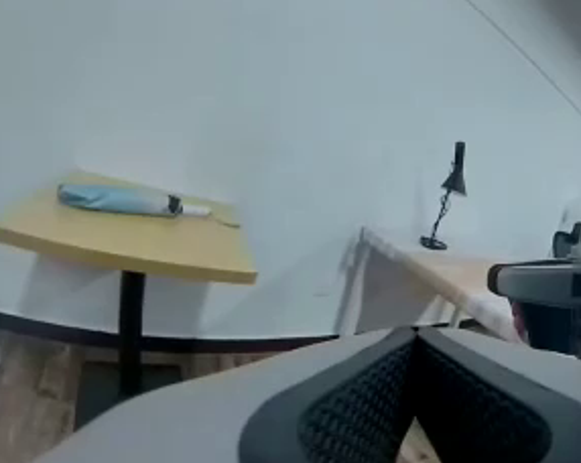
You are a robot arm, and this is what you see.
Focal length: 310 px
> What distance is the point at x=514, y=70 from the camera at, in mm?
1439 mm
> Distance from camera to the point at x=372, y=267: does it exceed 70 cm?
yes
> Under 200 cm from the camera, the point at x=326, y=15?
yes
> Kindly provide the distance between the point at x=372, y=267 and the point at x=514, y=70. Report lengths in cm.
160.0 cm
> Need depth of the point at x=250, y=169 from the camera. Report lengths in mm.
1305 mm
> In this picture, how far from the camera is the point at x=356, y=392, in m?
0.086 m
